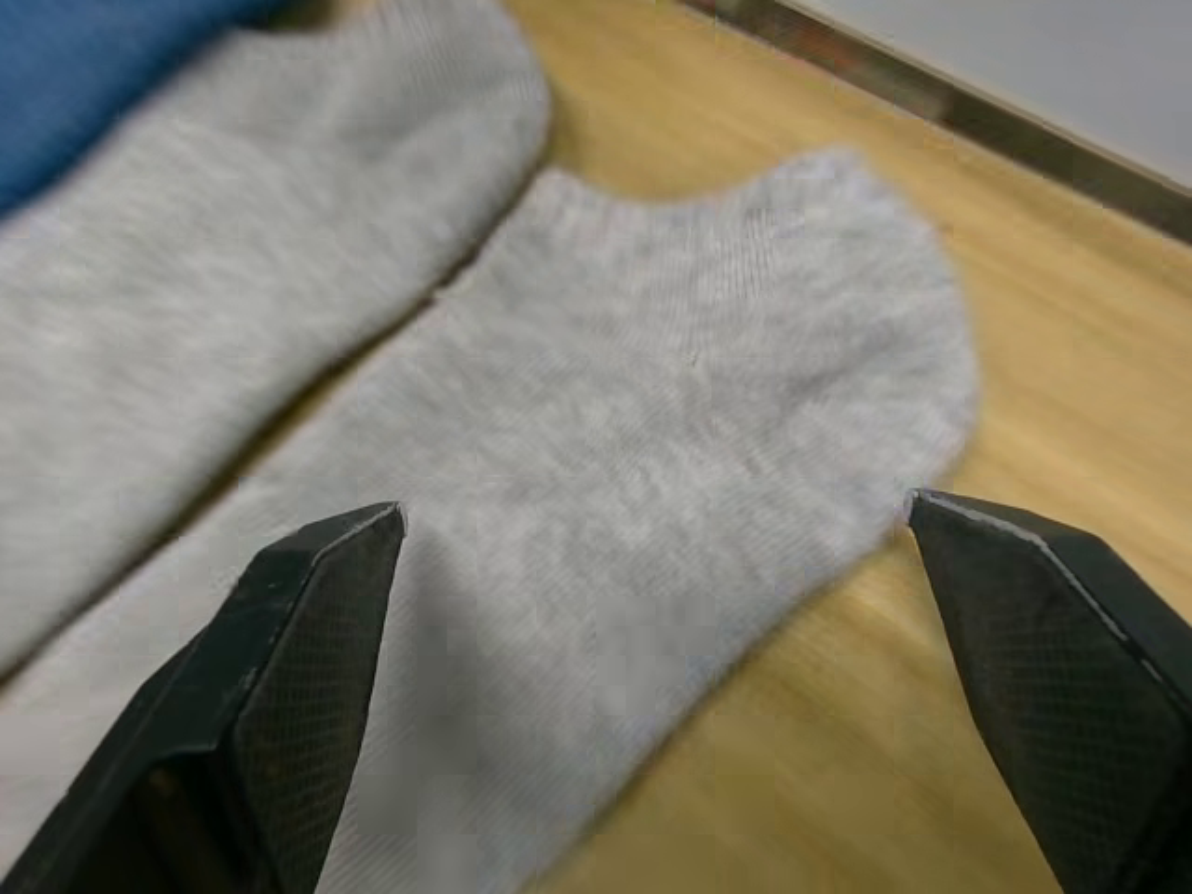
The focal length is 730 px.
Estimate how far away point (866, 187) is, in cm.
15.2
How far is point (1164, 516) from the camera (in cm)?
12.3
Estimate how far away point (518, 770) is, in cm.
10.8
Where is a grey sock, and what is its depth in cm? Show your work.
Location: (660, 418)
Endpoints: (330, 405), (655, 743)
Apparent size = sqrt((655 - 330)**2 + (743 - 405)**2) = 469 px
True size ~ 8.2 cm
Depth = focal length * true size / apparent size = 730 * 8.2 / 469 = 12.8 cm
